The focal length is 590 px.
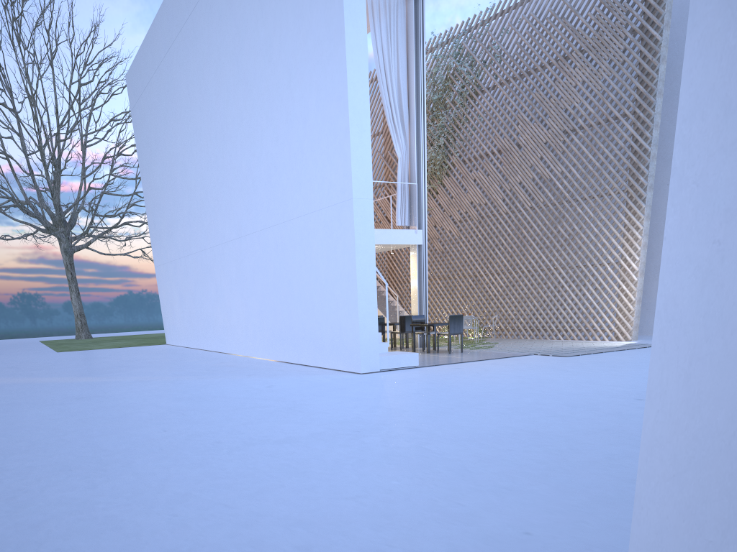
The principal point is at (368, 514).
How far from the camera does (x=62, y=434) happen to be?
3190 mm

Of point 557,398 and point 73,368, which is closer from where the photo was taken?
point 557,398

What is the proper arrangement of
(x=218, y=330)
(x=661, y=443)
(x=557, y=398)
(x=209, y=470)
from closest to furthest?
(x=661, y=443) < (x=209, y=470) < (x=557, y=398) < (x=218, y=330)

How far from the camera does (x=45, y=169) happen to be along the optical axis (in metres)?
13.4

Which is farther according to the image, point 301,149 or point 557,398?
point 301,149

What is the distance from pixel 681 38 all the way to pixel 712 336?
29.4ft

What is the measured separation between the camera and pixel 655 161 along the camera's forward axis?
6.70 m

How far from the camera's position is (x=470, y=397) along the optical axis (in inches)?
148

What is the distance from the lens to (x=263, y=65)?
5.61 m

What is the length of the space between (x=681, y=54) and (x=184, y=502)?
8541mm

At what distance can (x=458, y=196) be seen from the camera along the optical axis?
347 inches

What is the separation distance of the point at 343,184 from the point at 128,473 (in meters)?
3.61

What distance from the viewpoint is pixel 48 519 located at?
1.86 m

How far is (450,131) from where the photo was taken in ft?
28.3

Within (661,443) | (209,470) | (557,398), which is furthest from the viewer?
(557,398)

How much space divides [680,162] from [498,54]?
9193 millimetres

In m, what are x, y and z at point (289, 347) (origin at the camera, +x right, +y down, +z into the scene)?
(-0.86, -1.81, 6.44)

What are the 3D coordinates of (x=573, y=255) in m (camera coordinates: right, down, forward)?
(2.62, -3.30, 7.55)

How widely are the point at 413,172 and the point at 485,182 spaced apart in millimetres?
1871

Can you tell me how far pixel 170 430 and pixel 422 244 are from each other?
5307 mm

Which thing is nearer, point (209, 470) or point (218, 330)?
point (209, 470)

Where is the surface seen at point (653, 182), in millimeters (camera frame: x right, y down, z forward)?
(3255, -3788, 6771)

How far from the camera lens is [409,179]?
7.11 meters
